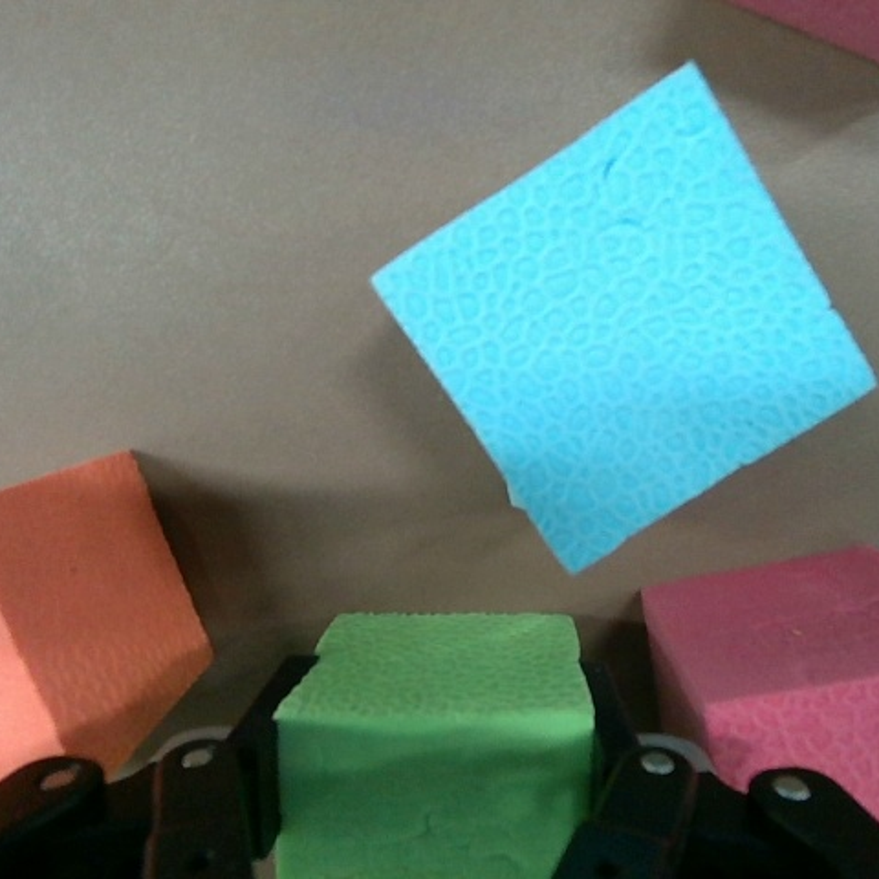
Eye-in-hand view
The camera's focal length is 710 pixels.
In the image, the pink block seen at <837, 663> is, relative to the orange block seen at <52, 636>, on the right.
The side of the image the pink block seen at <837, 663> must move toward to reach the green block seen at <438, 733> is the left.
